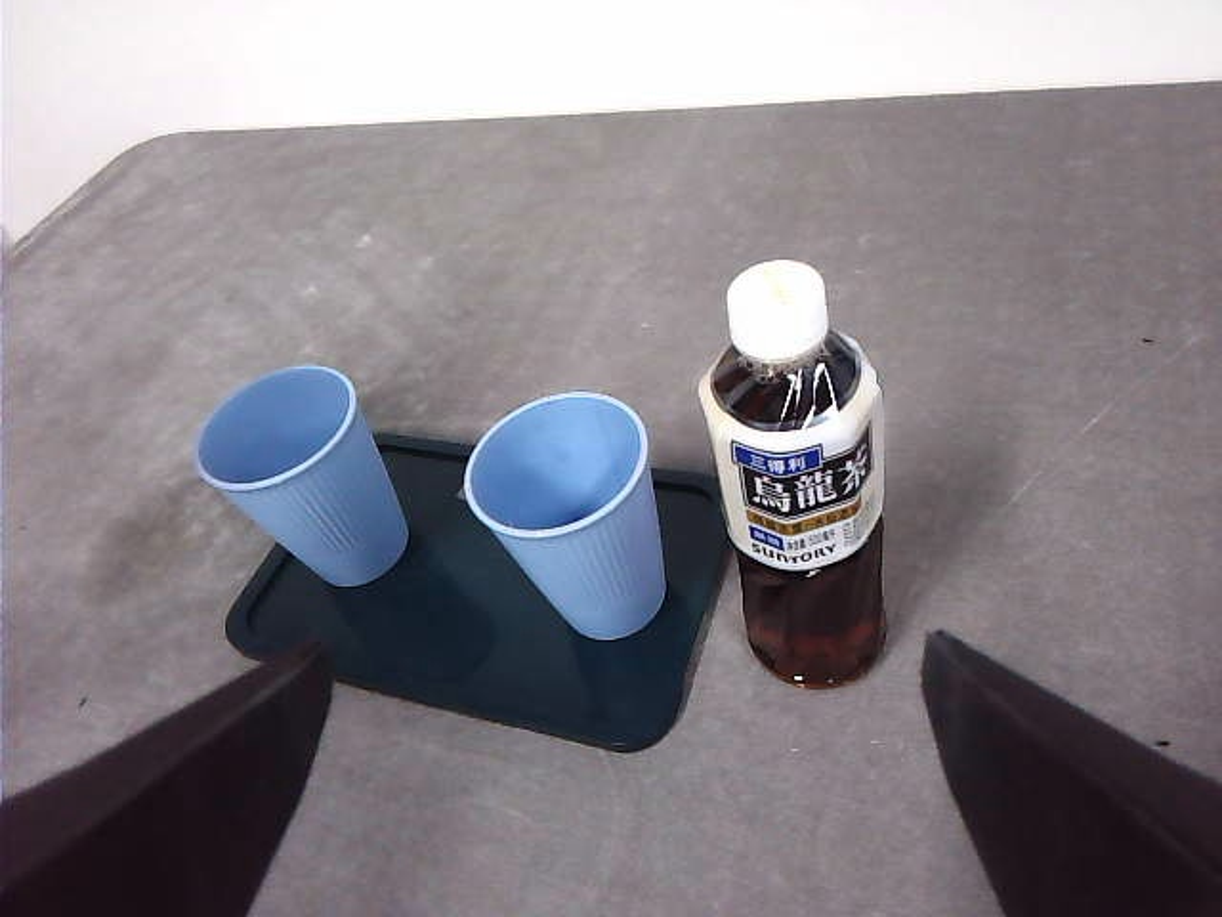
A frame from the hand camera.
Operator: Tell me if the bottle seen at <791, 400> would slide into a 3 cm opening without touching the sides. True or false?
Robot: false
Operator: Do you know how wide the white cap seen at <778, 297> is, in cm? Answer in a sentence.
Robot: The real-world width of the white cap seen at <778, 297> is close to 3.0 cm.
Operator: Tell me the distance from the viewpoint to the white cap seen at <778, 297>. Give it in cm. Answer in a sentence.
Robot: The camera depth at the white cap seen at <778, 297> is 26.8 cm.
Operator: For the log: distance between the white cap seen at <778, 297> and the tray seen at <451, 631>, in cm? Answer in a sentence.
Robot: distance from the white cap seen at <778, 297> to the tray seen at <451, 631> is roughly 27.1 cm
